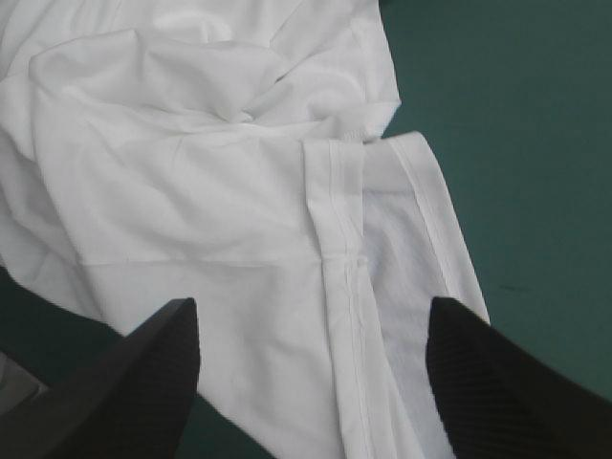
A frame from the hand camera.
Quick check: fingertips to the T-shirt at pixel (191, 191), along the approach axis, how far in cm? About 17.8 cm.
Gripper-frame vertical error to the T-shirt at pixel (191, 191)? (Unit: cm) Down: 2.3 cm.
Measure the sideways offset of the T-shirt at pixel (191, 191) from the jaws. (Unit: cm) Left: 7.3 cm.
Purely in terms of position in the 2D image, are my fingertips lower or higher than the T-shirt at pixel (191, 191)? Lower.
